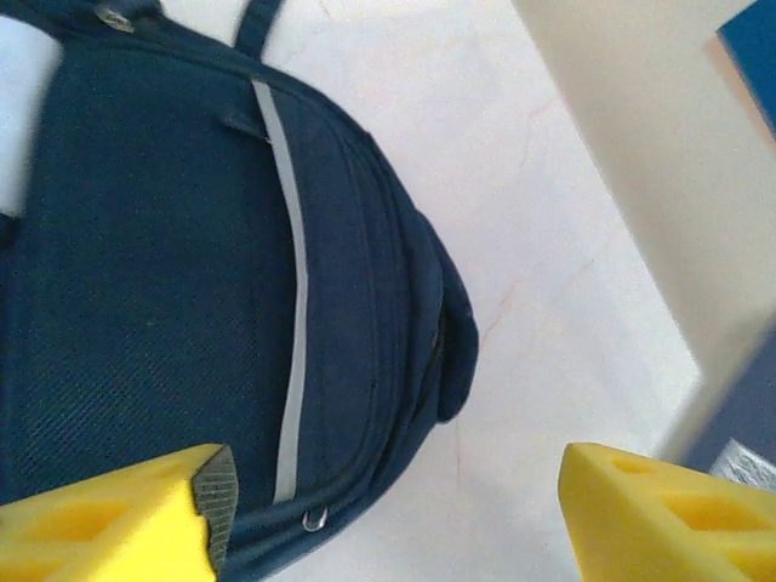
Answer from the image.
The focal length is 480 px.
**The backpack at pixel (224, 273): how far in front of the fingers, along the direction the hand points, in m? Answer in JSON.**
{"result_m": 0.142}

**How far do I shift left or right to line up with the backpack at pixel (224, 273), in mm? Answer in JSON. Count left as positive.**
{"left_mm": 83}

